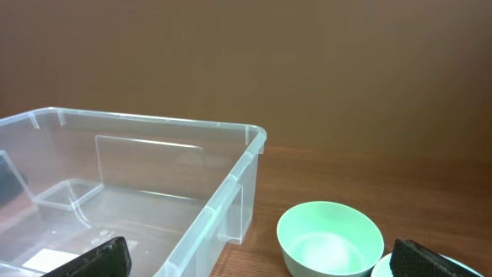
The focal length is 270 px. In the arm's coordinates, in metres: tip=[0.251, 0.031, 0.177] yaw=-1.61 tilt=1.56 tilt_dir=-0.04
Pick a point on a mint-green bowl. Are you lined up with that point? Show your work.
Mint-green bowl: at (329, 236)
Spot straight below the gripper: below the image
Gap right in the image ≈ 0.084 m
Gap up in the image ≈ 0.210 m
Image right, in the arm's axes = (cos(yaw), sin(yaw)) = (cos(-1.61), sin(-1.61)) = (-0.039, -0.999)
Image up, in the arm's axes = (-sin(yaw), cos(yaw)) = (0.999, -0.039)
Move = gap right × image right + gap up × image up = 0.084 × (-0.039, -0.999) + 0.210 × (0.999, -0.039) = (0.207, -0.092) m
Goal = tip + move = (0.251, 0.031) + (0.207, -0.092) = (0.458, -0.061) m
Length of the move = √(0.207² + (-0.092)²) = 0.227 m
Lined up (within 0.02 m)? 0.227 ≥ 0.02, so no
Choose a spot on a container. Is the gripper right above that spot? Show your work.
Container: at (139, 177)
Spot straight below the gripper: below the image
Gap right in the image ≈ -0.211 m
Gap up in the image ≈ 0.317 m
Image right, in the arm's axes = (cos(yaw), sin(yaw)) = (cos(-1.61), sin(-1.61)) = (-0.039, -0.999)
Image up, in the arm's axes = (-sin(yaw), cos(yaw)) = (0.999, -0.039)
Move = gap right × image right + gap up × image up = -0.211 × (-0.039, -0.999) + 0.317 × (0.999, -0.039) = (0.325, 0.198) m
Goal = tip + move = (0.251, 0.031) + (0.325, 0.198) = (0.576, 0.229) m
Length of the move = √(0.325² + 0.198²) = 0.381 m
Lined up (within 0.02 m)? 0.381 ≥ 0.02, so no
